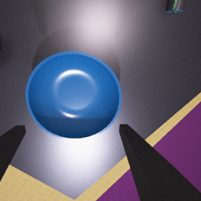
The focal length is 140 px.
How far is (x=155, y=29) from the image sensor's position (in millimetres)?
175

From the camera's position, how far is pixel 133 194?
149.8 cm

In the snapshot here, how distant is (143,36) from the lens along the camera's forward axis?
177 mm

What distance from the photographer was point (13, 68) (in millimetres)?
175

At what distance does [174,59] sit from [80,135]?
0.15m

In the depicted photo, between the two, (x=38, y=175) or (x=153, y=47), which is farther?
(x=38, y=175)

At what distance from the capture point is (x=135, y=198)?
1.52 metres

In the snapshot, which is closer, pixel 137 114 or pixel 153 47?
pixel 153 47

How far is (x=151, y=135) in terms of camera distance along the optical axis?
23.2cm

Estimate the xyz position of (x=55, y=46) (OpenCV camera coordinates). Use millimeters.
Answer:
(-55, -66, 171)

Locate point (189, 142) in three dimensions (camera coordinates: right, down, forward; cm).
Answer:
(75.7, 36.4, 130.6)

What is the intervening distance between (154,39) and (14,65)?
17.6cm

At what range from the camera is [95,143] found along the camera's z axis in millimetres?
229

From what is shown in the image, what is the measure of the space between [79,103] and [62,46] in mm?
76

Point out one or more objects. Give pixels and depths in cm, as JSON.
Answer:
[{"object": "bowl", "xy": [73, 95], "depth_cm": 19.2}]

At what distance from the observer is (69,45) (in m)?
0.17
